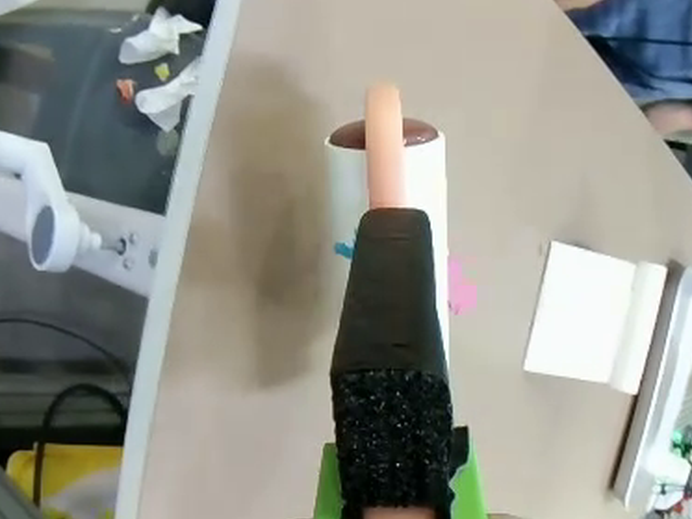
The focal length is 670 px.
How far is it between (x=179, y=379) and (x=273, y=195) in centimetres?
8.4

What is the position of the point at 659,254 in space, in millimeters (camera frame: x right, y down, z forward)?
(403, -7, 804)

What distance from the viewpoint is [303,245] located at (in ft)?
0.971

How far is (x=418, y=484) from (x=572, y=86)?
45.2 centimetres

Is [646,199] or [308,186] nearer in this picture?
[308,186]

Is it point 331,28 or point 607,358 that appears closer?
point 331,28

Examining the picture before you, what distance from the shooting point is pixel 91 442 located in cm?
100.8

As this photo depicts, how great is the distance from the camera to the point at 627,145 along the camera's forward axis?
2.054ft

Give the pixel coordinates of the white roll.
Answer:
[425,202]

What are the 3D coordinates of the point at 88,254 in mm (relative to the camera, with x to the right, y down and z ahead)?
(-163, -3, 404)

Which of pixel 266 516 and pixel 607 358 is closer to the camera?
pixel 266 516

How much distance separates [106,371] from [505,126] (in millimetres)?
975

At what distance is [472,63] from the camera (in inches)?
14.76

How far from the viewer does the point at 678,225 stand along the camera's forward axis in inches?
33.96

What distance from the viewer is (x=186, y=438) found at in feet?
0.864

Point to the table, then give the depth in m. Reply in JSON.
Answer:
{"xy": [308, 89], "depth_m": 0.281}

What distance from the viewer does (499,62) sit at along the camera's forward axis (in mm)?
398

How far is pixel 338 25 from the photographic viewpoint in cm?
28.6

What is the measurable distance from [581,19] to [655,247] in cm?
29.3
